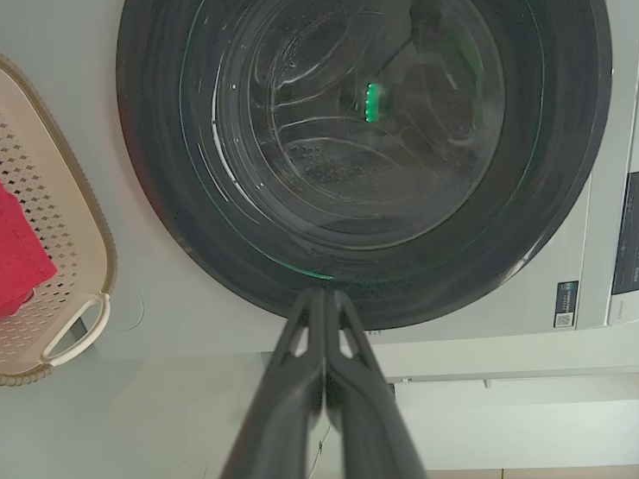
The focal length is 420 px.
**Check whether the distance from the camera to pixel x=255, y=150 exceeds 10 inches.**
Yes.

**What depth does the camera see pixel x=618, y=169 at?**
17.8 inches.

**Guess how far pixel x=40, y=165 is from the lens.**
17.0 inches.

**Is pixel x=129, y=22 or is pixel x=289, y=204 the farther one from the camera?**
Pixel x=289, y=204.

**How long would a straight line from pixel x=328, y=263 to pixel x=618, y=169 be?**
13.2 inches.

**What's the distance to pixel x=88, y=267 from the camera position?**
18.5 inches.

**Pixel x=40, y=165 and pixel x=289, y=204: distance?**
10.2 inches.

